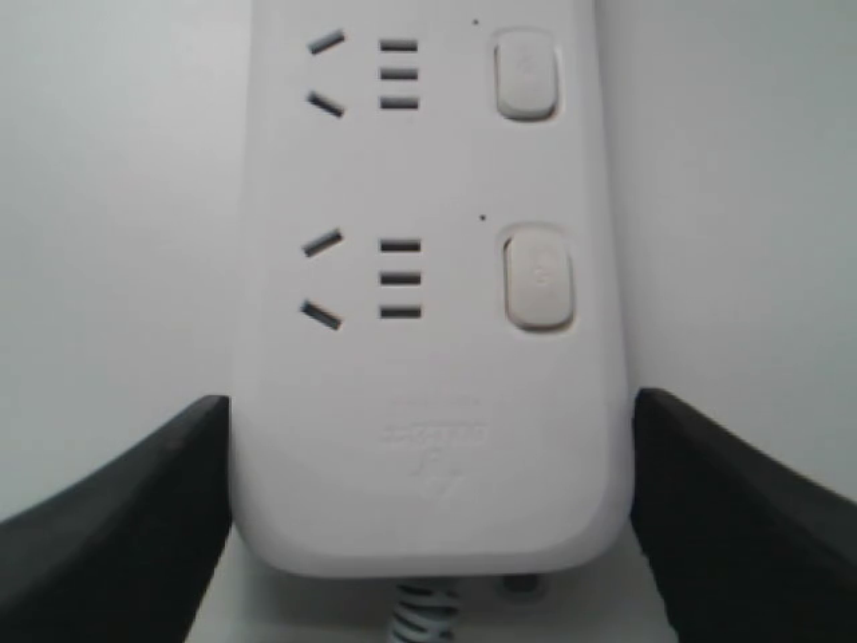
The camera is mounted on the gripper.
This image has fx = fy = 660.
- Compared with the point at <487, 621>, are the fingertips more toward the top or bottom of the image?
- The fingertips are nearer the top of the image than the point at <487, 621>.
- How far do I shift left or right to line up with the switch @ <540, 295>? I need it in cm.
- It's 1.7 cm right.
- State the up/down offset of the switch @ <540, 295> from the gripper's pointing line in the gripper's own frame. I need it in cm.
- You need 3.3 cm up.
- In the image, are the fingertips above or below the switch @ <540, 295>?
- The fingertips appear below the switch @ <540, 295> in the image.
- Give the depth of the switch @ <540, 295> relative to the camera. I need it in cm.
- About 10.8 cm from the camera.
